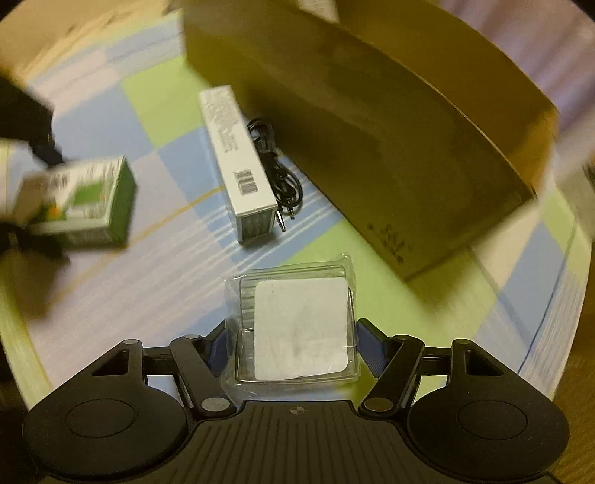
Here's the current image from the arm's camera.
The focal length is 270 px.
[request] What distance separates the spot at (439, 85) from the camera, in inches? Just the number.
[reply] 11.0
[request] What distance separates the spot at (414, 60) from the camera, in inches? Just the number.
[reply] 11.1
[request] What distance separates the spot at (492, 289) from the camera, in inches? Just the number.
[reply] 9.3
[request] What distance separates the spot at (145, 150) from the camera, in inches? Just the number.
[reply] 8.8
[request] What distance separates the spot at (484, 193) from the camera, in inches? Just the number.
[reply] 4.6
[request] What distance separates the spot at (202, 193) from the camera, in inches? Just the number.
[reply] 8.6
